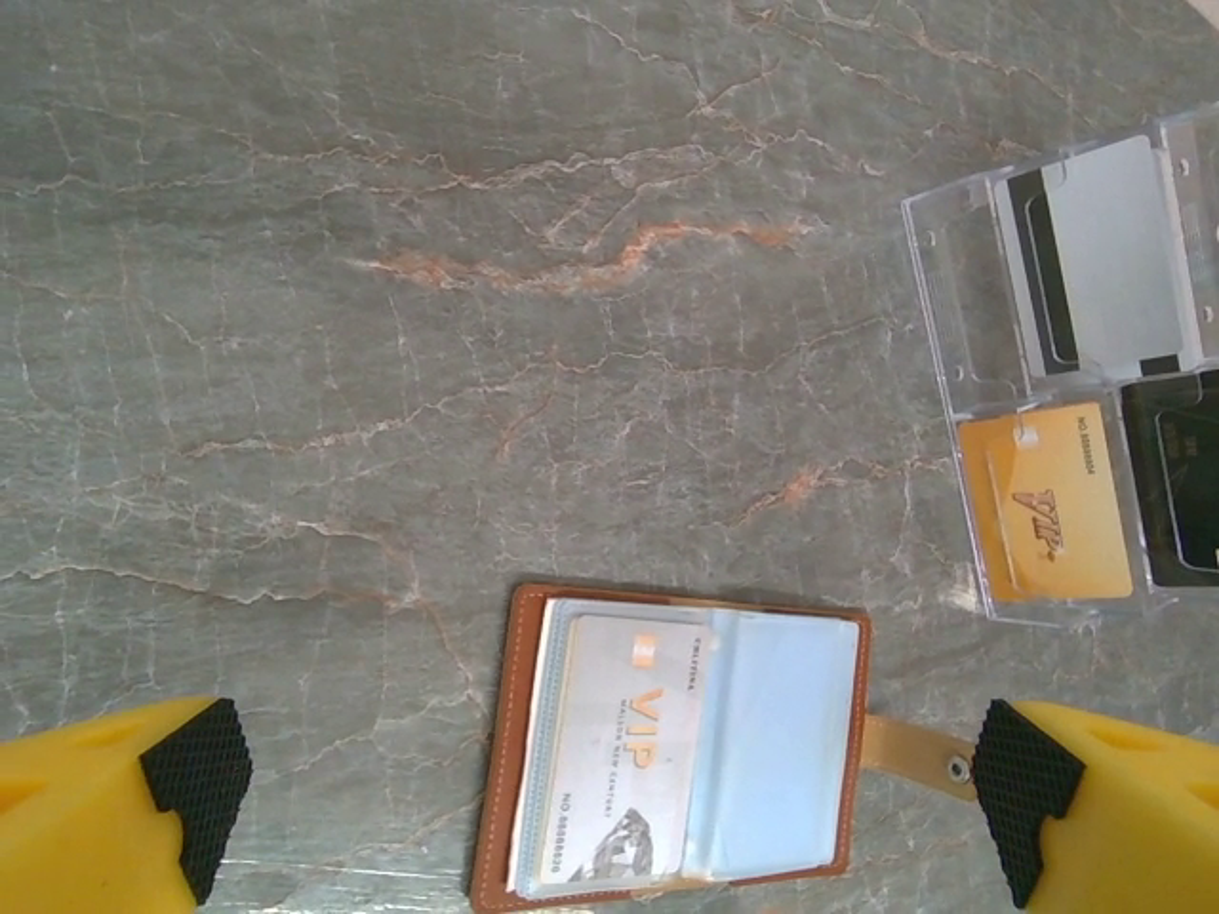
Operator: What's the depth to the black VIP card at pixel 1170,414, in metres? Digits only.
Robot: 0.31
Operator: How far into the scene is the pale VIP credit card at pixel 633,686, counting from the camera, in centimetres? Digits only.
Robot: 25
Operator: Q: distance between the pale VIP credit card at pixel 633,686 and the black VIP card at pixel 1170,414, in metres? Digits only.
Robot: 0.25
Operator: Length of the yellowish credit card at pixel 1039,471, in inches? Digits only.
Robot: 3
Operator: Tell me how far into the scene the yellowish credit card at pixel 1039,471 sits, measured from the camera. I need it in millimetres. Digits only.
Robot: 324
